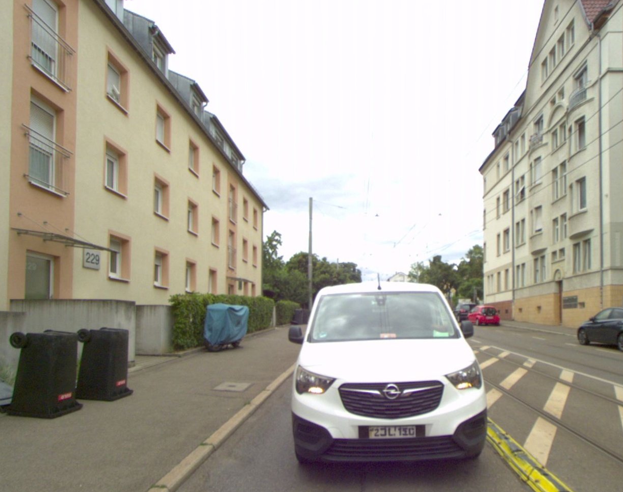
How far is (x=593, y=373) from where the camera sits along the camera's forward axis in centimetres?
979

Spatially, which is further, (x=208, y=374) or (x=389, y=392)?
(x=208, y=374)

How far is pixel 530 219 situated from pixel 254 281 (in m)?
20.0

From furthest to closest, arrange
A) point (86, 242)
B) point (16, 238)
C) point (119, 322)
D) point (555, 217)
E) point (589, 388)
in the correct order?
point (555, 217)
point (86, 242)
point (16, 238)
point (119, 322)
point (589, 388)

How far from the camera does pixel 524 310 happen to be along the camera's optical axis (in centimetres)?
3234

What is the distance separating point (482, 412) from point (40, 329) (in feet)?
28.4

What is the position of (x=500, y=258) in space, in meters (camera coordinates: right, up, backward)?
(16.67, -1.09, -39.01)

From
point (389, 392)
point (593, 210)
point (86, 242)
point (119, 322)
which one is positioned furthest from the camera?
point (593, 210)

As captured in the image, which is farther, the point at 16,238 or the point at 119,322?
the point at 16,238

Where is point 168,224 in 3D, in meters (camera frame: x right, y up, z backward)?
(-5.22, 0.68, -18.47)

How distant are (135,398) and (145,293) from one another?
9.13 metres

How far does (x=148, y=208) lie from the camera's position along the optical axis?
16884mm

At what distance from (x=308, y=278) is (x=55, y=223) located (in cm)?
3084

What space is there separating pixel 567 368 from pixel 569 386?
277cm

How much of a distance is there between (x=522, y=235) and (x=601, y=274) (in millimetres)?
12354

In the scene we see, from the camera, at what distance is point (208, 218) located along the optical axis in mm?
22917

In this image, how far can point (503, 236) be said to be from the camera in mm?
38480

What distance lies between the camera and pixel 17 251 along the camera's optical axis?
10.7 m

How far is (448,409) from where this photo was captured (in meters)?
3.50

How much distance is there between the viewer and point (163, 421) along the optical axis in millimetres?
6304

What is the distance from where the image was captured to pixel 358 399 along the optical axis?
3529mm

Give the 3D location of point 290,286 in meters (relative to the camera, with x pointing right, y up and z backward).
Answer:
(-1.52, -3.63, -39.88)

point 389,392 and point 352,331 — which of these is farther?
point 352,331
